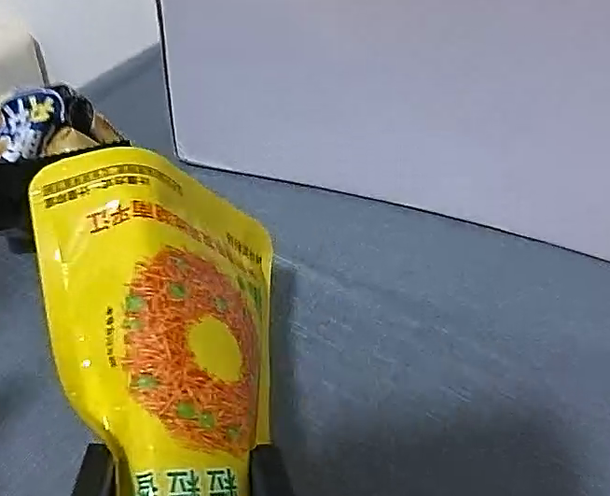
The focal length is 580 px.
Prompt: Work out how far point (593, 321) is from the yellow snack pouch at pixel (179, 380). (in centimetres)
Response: roughly 17.7 cm

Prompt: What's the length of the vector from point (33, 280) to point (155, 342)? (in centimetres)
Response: roughly 12.2 cm

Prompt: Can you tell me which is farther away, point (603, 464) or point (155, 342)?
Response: point (603, 464)

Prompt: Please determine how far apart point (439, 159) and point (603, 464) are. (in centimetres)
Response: roughly 13.1 cm

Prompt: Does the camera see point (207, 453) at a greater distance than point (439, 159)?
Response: no

